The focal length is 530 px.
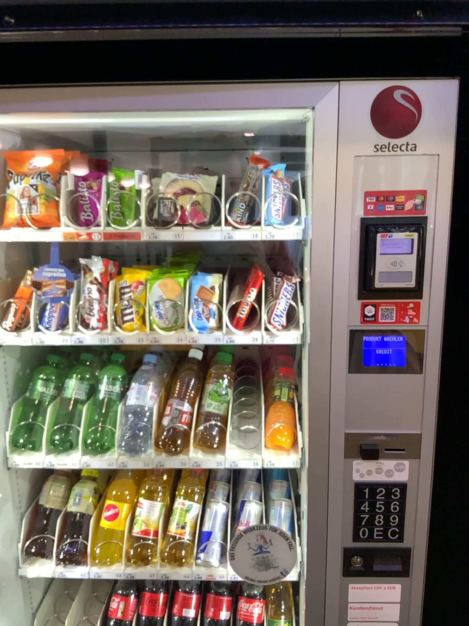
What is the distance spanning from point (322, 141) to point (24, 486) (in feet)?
3.37

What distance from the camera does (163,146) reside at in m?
1.56

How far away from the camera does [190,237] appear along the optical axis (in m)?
1.03

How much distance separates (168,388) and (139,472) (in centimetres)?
21

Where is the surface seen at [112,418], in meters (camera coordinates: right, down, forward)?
(-0.28, 0.26, 1.20)

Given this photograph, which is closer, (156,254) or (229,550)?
(229,550)

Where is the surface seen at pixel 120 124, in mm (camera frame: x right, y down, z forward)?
(-222, -354, 1027)

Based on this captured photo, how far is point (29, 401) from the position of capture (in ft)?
3.82

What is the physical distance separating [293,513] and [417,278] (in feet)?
2.13

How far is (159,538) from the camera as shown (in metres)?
1.25

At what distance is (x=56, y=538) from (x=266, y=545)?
55 cm

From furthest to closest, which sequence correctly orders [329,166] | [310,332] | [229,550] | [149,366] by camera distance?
[149,366] → [229,550] → [310,332] → [329,166]

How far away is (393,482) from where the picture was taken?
94 cm

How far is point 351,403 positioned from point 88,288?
57cm

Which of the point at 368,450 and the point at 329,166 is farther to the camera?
the point at 368,450

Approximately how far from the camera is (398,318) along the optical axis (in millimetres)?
876

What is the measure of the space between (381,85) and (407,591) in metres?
0.89

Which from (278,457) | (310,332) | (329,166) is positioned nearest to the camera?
(329,166)

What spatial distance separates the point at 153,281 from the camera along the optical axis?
3.59 ft

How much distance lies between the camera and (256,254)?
49.3 inches

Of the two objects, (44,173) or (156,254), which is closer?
(44,173)

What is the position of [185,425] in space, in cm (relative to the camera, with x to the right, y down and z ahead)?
(-10, 26, 115)

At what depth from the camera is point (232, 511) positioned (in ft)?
4.22
